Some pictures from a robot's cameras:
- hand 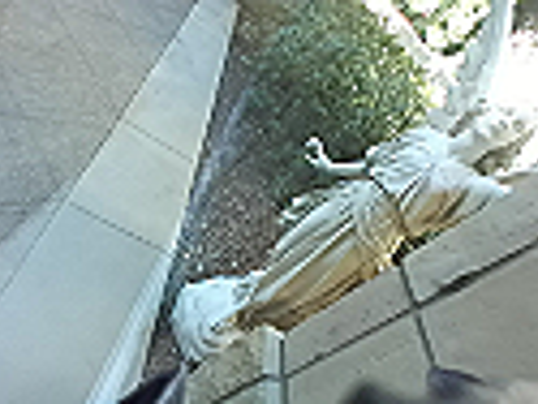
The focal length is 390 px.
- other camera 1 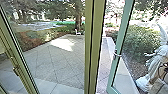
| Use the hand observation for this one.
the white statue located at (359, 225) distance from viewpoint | 1.131 m |
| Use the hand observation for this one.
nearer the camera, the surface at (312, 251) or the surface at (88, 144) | the surface at (312, 251) |
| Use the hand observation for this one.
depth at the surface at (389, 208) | 1.096 m |
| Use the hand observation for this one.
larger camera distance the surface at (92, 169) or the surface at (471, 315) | the surface at (92, 169) |
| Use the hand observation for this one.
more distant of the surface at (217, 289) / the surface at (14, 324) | the surface at (217, 289) |
